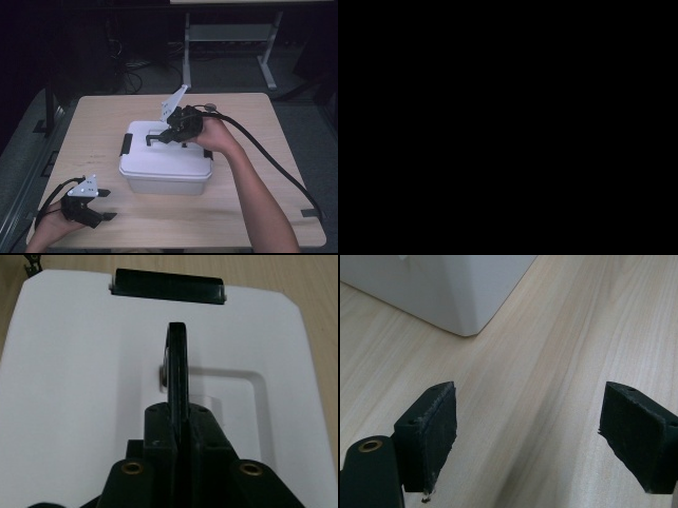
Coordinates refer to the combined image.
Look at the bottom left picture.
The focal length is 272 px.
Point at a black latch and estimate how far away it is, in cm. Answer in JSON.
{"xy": [167, 285], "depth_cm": 15.0}
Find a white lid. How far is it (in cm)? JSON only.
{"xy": [64, 411], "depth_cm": 11.2}
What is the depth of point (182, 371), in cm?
10.2
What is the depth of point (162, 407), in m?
0.104
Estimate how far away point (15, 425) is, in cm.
10.6
